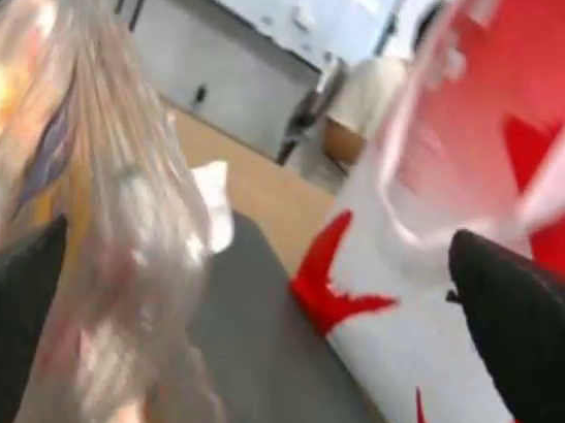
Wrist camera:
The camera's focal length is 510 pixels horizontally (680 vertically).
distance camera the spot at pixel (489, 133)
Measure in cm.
about 31 centimetres
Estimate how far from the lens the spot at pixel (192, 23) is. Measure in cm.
about 303 centimetres
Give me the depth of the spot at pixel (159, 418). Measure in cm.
about 24 centimetres
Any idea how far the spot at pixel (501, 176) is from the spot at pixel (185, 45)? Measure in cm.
about 296 centimetres
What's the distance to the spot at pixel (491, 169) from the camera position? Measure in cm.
about 30 centimetres
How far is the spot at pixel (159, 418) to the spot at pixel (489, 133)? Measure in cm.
about 22 centimetres
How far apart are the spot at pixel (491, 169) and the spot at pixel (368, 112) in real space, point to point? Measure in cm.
about 188 centimetres
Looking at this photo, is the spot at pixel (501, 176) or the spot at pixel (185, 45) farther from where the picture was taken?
the spot at pixel (185, 45)
